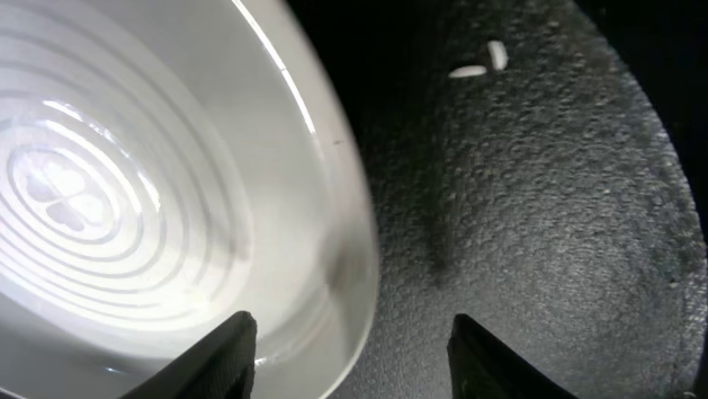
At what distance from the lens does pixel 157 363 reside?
0.14 metres

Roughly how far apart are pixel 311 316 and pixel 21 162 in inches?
3.91

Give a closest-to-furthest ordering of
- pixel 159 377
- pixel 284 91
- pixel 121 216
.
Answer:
pixel 159 377 < pixel 284 91 < pixel 121 216

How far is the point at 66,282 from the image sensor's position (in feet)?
0.43

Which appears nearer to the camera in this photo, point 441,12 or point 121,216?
point 441,12

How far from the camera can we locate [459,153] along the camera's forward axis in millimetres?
85

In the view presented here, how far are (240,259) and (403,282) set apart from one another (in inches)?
2.02

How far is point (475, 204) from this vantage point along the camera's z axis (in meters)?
0.09

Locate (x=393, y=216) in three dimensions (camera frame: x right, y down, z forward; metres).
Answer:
(0.010, 0.005, 0.097)

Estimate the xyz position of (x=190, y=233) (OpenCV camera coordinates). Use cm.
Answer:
(-5.1, 1.1, 11.3)

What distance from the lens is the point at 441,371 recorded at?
127mm

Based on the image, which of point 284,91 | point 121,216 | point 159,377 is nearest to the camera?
point 159,377

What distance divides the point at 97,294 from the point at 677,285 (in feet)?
0.59

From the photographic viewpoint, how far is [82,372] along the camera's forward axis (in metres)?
0.14

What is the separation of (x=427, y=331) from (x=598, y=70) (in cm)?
8.6

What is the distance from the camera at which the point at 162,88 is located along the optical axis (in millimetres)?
92

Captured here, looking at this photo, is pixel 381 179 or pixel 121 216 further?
pixel 121 216

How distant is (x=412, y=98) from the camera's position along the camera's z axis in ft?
0.26

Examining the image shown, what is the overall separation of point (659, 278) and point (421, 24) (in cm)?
8.8

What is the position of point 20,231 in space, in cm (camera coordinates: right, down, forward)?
(-11.4, 1.1, 12.3)

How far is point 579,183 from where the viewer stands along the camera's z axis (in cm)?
8.4

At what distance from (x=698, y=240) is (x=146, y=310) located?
16.6 centimetres

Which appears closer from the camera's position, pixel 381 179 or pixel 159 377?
pixel 159 377
